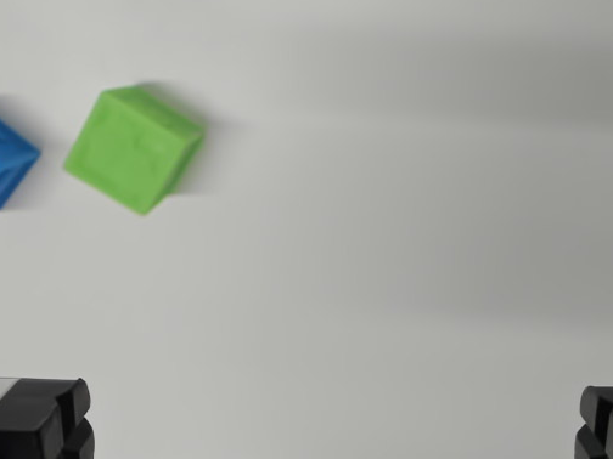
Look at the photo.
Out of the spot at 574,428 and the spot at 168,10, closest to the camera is the spot at 168,10.
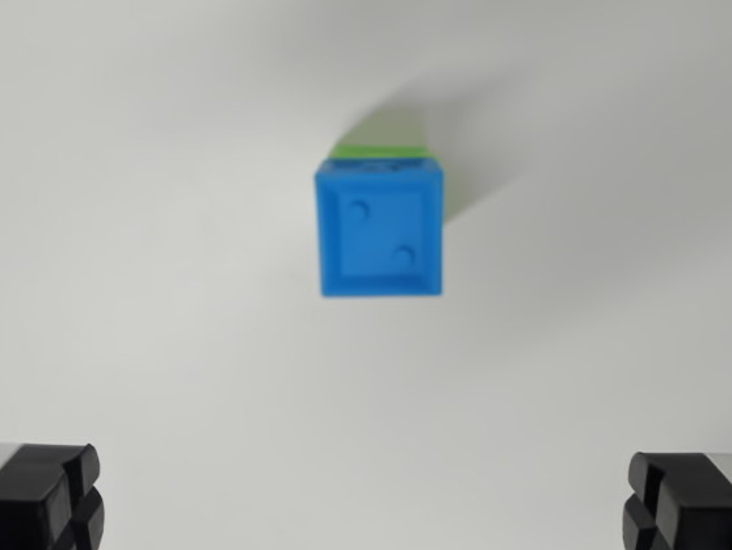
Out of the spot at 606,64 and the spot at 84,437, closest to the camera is the spot at 606,64.
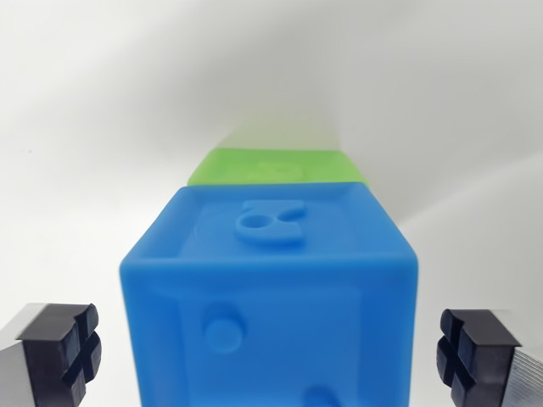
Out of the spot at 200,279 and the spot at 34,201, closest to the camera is the spot at 200,279.
